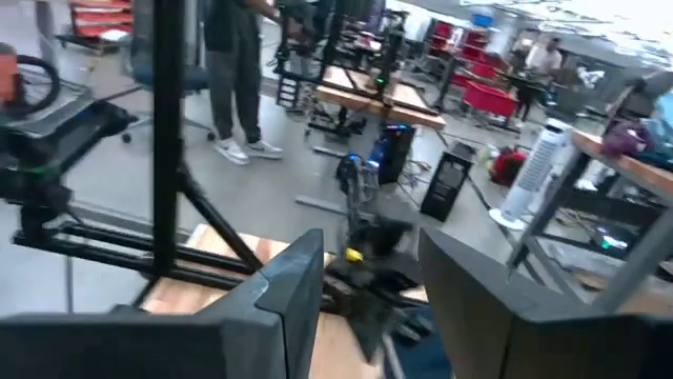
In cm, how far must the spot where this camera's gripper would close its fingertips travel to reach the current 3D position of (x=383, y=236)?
38.7

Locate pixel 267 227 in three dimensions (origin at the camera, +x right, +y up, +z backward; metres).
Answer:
(-0.430, -0.237, -2.202)

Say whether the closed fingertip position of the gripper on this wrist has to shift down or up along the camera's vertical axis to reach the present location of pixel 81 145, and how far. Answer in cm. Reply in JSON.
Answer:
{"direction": "up", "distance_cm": 11.0}

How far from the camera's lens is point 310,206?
2538 mm

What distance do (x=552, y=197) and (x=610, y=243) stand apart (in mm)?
507

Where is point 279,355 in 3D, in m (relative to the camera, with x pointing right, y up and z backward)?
(-0.011, -0.031, -0.066)

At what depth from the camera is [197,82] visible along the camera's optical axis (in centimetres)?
268.8

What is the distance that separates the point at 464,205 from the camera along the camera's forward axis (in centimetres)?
314.4

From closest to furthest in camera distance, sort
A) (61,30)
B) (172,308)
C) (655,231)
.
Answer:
1. (172,308)
2. (655,231)
3. (61,30)

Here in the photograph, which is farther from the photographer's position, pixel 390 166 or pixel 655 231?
pixel 390 166

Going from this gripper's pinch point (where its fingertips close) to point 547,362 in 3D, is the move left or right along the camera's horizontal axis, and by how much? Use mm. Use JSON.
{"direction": "right", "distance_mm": 22}

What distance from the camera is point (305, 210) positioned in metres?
2.490

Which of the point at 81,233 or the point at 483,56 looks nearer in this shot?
the point at 81,233

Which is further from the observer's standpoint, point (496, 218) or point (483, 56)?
point (483, 56)

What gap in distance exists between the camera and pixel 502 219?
120.12 inches

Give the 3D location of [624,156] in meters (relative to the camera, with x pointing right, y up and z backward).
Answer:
(1.198, 0.142, -1.416)

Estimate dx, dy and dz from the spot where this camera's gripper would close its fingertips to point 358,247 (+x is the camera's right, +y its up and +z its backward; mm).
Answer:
(23, -65, -397)

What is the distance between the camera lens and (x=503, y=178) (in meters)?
3.716

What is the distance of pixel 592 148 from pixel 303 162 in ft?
7.158

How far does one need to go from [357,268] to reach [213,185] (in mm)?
2200

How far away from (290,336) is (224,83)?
9.126 feet

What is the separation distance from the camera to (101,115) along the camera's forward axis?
0.732m

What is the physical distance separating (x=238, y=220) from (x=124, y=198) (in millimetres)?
716

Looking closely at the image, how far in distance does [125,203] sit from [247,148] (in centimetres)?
117.9

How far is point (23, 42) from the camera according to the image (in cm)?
294.9

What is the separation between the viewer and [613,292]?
133.7 centimetres

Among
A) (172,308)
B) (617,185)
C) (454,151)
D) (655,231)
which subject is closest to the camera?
(172,308)
